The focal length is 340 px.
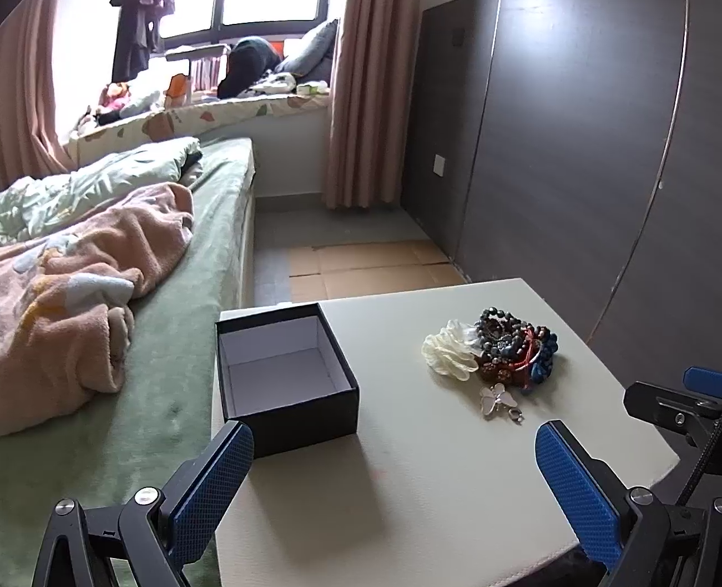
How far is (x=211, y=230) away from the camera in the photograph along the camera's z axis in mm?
619

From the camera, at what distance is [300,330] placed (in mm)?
336

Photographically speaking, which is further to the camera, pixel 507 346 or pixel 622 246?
pixel 622 246

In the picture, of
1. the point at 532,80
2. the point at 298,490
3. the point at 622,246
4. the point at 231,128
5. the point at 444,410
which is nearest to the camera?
the point at 298,490

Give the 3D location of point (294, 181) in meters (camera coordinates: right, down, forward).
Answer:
(-0.365, -0.609, 1.775)

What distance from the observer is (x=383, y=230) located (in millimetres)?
1672

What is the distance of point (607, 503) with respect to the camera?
0.175 feet

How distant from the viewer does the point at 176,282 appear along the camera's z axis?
45.8cm

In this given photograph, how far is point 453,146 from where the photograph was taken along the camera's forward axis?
1.303m

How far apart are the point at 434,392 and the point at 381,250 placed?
1.223 meters

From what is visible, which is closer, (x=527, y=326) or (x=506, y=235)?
(x=527, y=326)

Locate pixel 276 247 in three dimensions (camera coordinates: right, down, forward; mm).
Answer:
(-380, -208, 1491)

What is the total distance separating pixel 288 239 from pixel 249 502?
1432 millimetres

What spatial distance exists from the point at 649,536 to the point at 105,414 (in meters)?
0.399

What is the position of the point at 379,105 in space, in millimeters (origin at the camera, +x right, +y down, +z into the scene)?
(70, -925, 1500)

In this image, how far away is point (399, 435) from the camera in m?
0.275

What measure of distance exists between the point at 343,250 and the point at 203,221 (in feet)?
2.917

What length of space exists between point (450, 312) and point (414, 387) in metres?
0.135

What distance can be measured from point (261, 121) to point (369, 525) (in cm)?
176.2

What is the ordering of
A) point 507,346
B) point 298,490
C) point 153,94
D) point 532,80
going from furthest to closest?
point 153,94 > point 532,80 > point 507,346 > point 298,490

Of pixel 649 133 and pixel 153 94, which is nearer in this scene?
pixel 649 133

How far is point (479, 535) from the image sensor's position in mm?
195

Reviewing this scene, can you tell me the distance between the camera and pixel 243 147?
1282 mm
